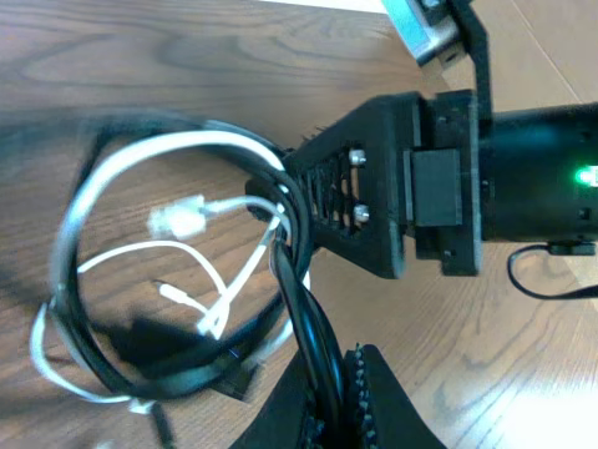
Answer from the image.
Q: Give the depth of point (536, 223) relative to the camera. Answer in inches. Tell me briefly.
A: In this image, the depth of point (536, 223) is roughly 5.7 in.
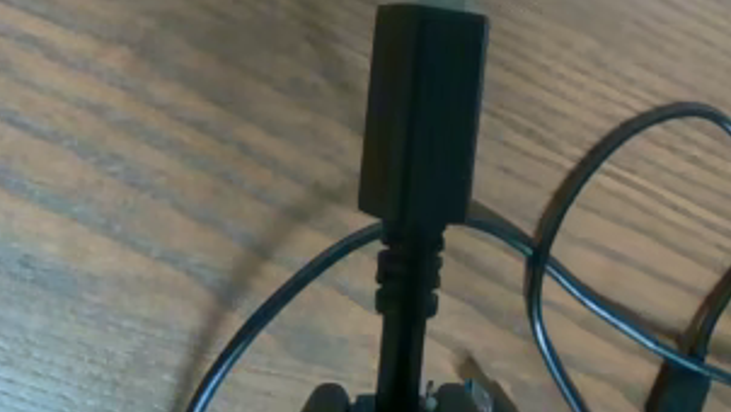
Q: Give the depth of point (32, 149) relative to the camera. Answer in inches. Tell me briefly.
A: In this image, the depth of point (32, 149) is roughly 8.7 in.
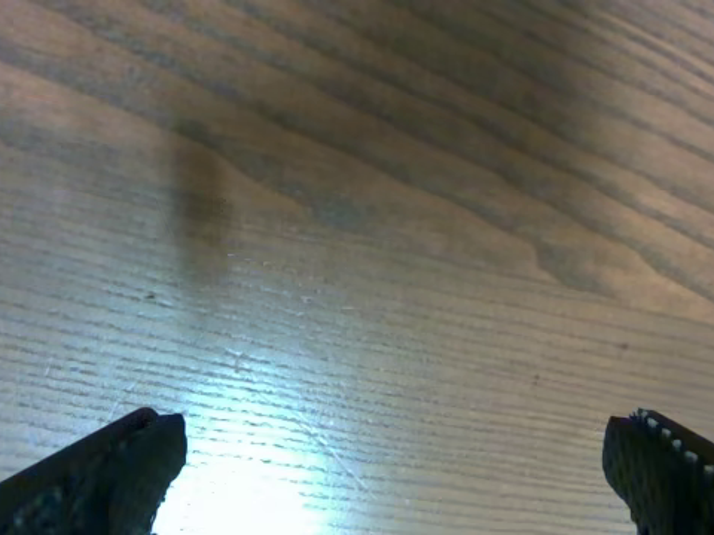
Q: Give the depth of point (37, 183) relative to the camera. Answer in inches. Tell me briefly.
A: In this image, the depth of point (37, 183) is roughly 5.5 in.
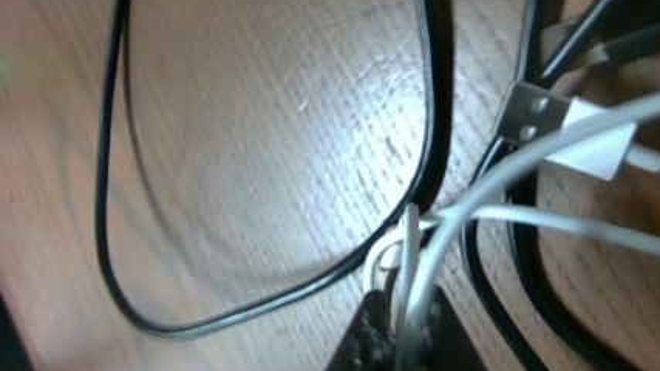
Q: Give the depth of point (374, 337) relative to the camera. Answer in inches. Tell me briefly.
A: In this image, the depth of point (374, 337) is roughly 3.1 in.
